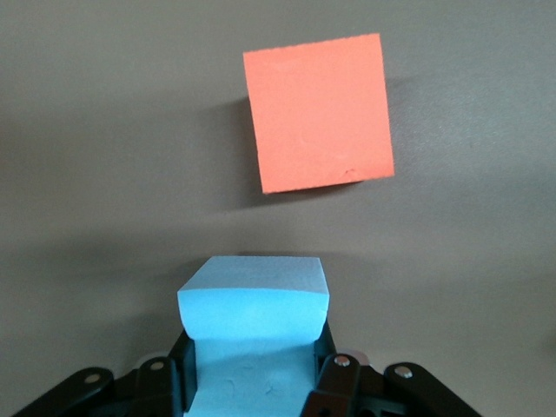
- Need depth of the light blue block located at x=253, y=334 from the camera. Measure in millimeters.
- roughly 134 mm
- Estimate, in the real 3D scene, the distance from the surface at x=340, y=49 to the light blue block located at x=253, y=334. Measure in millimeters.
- roughly 125 mm
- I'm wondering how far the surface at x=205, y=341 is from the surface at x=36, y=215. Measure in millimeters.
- roughly 155 mm
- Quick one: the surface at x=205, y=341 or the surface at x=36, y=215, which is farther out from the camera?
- the surface at x=36, y=215
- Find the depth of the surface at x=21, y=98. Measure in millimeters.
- roughly 209 mm
